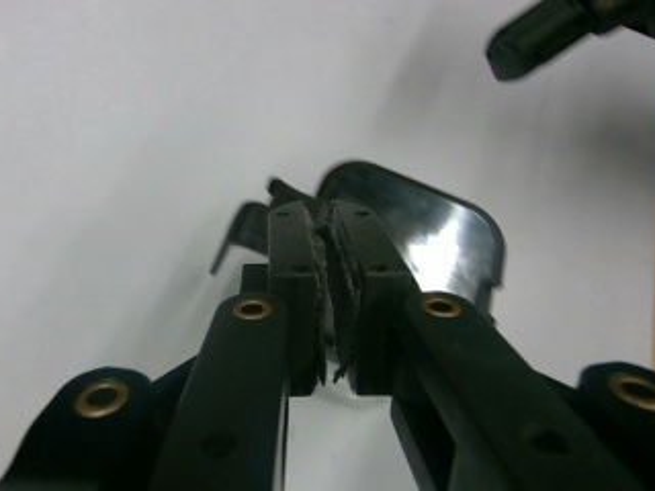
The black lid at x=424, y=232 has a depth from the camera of 6.6 inches.
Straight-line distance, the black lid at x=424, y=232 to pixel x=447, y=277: 0.7 inches.
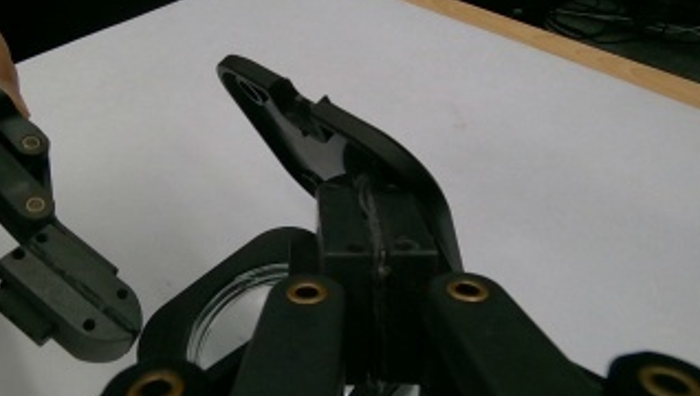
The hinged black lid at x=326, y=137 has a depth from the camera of 4.9 inches.
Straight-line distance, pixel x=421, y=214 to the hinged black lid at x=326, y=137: 1.4 inches.
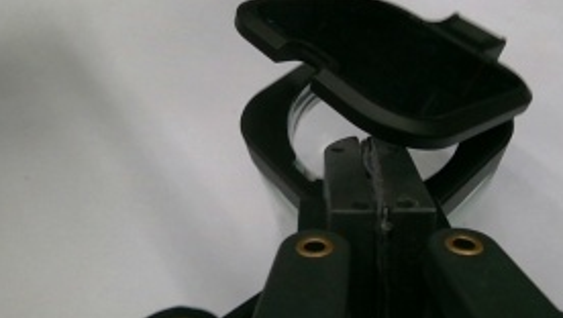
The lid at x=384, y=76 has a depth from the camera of 5.2 inches.
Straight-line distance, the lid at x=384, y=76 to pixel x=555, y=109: 6.2 inches.
